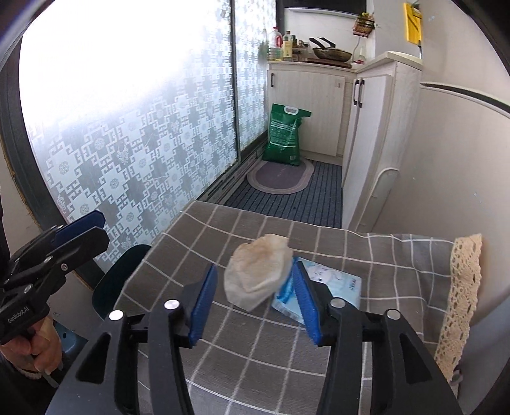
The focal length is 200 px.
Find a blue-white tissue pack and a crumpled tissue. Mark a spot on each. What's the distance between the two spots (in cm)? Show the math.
Blue-white tissue pack: at (335, 283), depth ≈ 15.8 cm
Crumpled tissue: at (258, 271), depth ≈ 17.2 cm
Offset across the image ≈ 7.0 cm
Depth offset = 17.2 - 15.8 = 1.4 cm
Straight-line distance = √(offset across the image² + depth offset²) = √(7.0² + 1.4²) = 7.1 cm
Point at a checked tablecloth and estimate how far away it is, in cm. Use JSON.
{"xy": [222, 232], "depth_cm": 22.4}
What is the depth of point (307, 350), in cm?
13.0
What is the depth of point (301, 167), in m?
1.296
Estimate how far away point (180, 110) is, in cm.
55.9
